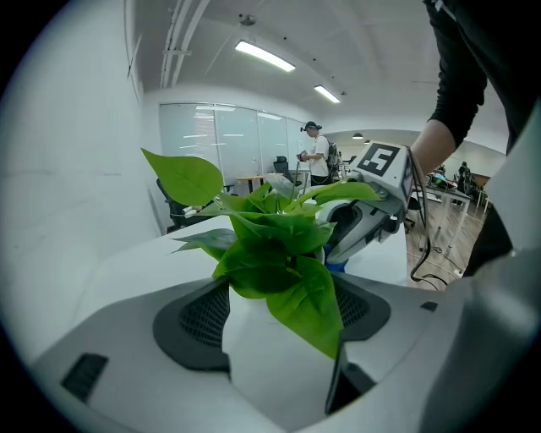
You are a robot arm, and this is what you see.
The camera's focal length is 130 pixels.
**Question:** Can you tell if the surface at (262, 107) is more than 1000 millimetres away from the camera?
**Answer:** Yes.

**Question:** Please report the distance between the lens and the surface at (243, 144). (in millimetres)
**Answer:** The surface at (243, 144) sits about 2735 millimetres away.

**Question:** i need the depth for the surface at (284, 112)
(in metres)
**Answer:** Roughly 3.206 metres from the viewpoint.

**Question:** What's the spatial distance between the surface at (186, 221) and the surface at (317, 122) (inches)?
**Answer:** My estimate is 219.0 inches.

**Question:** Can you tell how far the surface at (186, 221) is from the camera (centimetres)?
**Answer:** Estimated at 137.8 centimetres.

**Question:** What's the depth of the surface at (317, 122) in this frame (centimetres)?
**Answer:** That's 430.8 centimetres.

